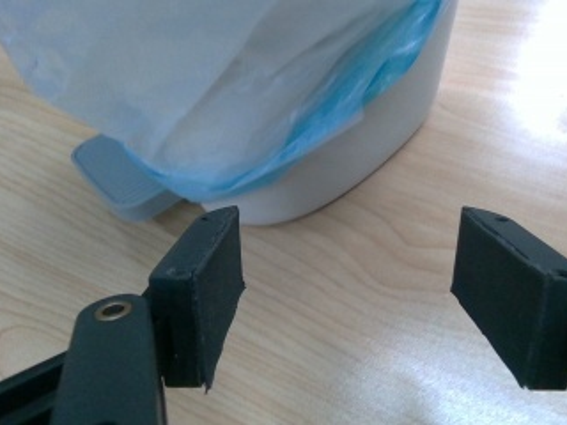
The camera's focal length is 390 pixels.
Estimate the extra distance from the camera to the liner near (357, 107) compared with the point at (548, 312).
A. 109 millimeters
B. 72 millimeters
Answer: B.
Estimate the extra distance from the camera to the point at (323, 275) compared with the point at (135, 124).
A. 15 millimeters
B. 8 millimeters
C. 31 millimeters
Answer: C.
Estimate the extra distance from the camera to the point at (78, 275) compared with the point at (121, 317).
A. 130 millimeters
B. 63 millimeters
Answer: A.
